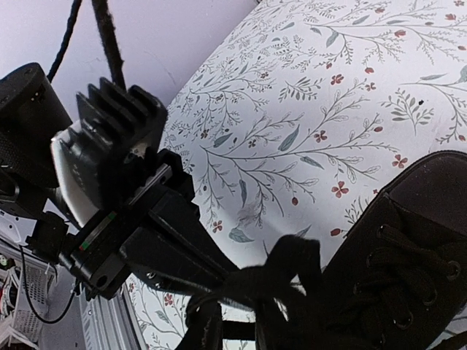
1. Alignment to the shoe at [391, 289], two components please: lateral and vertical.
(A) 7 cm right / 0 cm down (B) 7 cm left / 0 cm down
A
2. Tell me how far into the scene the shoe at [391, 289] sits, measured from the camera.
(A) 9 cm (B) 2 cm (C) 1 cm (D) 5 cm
A
